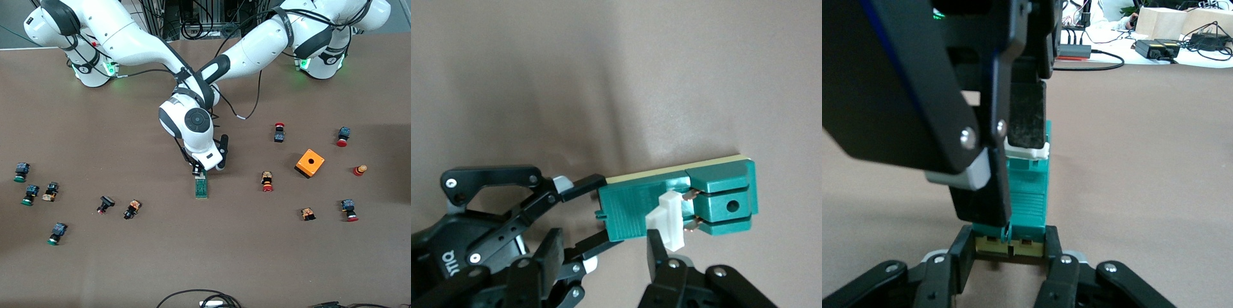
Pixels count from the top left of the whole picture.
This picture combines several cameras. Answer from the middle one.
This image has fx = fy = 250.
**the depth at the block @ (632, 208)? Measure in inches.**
7.3 inches

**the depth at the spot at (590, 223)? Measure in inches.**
8.7 inches

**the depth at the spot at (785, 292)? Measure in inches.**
9.2 inches

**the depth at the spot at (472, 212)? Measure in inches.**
6.6 inches

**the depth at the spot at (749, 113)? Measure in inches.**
8.0 inches

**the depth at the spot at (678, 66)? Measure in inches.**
7.7 inches

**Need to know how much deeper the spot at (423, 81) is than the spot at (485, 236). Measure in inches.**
1.6 inches

